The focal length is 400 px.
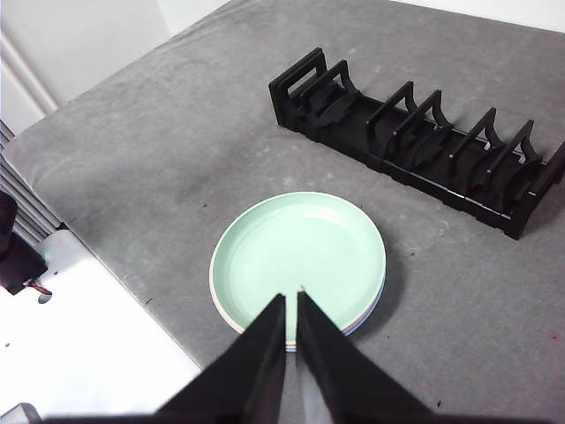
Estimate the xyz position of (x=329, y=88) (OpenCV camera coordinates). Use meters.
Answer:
(0.065, -0.197, 0.644)

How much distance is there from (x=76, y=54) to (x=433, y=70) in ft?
4.30

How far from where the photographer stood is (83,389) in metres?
0.44

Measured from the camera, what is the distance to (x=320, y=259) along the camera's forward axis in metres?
0.48

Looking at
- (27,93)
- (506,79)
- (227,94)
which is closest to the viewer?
(506,79)

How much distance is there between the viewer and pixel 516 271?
438 mm

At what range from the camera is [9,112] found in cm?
136.4

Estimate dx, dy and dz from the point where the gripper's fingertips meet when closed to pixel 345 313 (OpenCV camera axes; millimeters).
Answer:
(59, 79, 301)

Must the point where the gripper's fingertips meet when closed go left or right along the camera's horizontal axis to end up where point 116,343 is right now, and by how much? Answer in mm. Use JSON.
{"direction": "left", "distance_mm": 205}

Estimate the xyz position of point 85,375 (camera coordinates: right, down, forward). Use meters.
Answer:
(-0.232, 0.187, 0.453)

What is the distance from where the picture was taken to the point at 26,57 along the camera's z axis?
4.387 ft

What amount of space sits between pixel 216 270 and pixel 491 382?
30.5cm

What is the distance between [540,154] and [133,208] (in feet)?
1.91

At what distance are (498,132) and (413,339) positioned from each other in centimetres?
33.6

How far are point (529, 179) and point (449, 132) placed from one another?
0.401 feet

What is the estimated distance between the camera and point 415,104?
0.58m

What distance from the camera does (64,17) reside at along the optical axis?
1362mm

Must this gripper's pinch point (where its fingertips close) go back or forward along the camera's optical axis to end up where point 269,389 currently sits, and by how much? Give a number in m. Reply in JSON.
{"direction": "back", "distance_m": 0.035}

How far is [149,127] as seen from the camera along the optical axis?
737mm

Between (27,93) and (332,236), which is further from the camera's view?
(27,93)

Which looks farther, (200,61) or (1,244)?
(200,61)

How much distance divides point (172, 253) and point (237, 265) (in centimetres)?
11.1

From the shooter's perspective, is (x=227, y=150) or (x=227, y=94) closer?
(x=227, y=150)

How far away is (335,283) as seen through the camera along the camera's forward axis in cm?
45.4

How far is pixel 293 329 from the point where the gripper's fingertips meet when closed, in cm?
32.0

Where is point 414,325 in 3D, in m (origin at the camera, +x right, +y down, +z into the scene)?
(0.132, 0.121, 0.422)

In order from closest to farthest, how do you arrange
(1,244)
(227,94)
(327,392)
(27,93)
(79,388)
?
(327,392) → (79,388) → (1,244) → (227,94) → (27,93)
